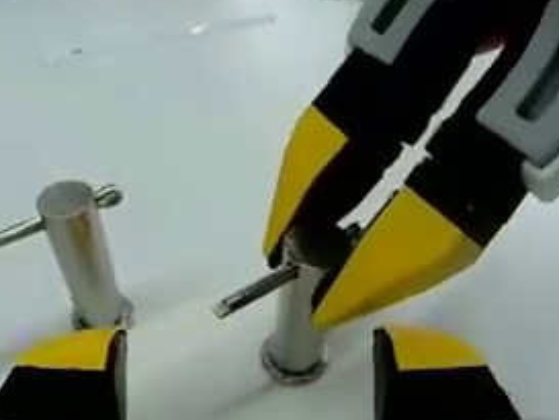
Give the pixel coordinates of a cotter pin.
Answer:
(254, 289)

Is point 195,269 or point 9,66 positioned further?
point 9,66

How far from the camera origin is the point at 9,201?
0.212 metres

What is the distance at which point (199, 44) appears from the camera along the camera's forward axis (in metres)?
0.424

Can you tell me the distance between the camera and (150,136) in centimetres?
27.6

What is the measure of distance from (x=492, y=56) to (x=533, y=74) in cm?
46.2

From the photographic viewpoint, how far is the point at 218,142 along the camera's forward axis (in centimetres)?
27.8

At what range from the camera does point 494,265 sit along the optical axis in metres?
0.207

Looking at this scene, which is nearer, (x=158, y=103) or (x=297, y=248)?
(x=297, y=248)

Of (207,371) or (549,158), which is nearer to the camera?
(549,158)

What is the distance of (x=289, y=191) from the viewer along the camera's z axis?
0.418 feet

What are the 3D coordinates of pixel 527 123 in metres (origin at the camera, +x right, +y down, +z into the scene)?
(0.057, -0.017, 0.087)

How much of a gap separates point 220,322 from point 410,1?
13.7 centimetres

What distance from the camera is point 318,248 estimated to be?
122 mm

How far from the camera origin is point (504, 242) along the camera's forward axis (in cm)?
22.0

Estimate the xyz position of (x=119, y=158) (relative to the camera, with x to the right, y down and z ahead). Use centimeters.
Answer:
(-9.8, -3.0, 25.5)

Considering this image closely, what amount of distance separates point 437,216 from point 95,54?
15.66 inches

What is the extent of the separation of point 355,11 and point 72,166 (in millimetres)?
500
